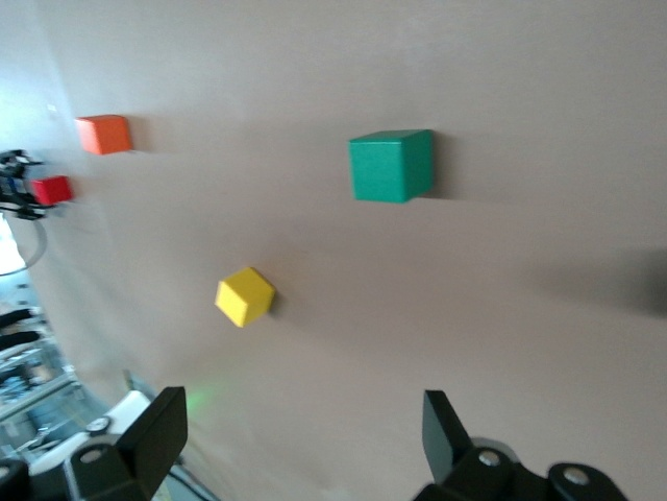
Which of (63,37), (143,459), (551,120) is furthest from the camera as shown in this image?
(63,37)

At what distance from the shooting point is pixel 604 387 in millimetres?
314

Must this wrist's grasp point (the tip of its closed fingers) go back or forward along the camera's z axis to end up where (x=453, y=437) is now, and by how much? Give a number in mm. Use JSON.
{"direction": "back", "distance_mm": 48}

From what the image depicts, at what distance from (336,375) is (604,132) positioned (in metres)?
0.391

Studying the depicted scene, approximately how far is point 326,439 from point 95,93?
25.20 inches

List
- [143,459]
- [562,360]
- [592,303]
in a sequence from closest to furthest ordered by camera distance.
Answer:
[143,459], [592,303], [562,360]

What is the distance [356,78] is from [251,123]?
0.148m

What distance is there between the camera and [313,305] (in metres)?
0.493

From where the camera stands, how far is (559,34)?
251 millimetres

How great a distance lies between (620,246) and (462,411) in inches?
8.92

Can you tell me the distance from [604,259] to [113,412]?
110.2cm

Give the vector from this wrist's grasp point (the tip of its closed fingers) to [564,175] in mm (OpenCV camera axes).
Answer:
(169, -113, 114)

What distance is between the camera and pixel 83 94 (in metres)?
0.652

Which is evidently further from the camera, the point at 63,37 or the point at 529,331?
the point at 63,37

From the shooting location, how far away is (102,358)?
1.156 meters

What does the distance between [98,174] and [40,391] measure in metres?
1.170

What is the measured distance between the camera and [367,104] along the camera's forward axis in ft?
1.148

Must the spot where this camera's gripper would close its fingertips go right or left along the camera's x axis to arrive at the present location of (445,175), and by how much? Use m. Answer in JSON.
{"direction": "right", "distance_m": 0.100}

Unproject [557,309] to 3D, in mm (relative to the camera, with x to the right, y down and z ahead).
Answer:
(173, 45, 315)

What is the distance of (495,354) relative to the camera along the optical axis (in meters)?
0.362

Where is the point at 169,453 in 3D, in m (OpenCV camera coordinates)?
(-0.056, 0.067, 0.134)

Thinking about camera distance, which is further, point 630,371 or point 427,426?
point 630,371

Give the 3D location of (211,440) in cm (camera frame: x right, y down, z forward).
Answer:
(-27.2, 40.9, 87.0)

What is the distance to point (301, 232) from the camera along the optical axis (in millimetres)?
458

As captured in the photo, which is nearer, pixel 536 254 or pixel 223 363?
pixel 536 254

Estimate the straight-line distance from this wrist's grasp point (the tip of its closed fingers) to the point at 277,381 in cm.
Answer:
47.2

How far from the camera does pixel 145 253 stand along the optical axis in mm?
727
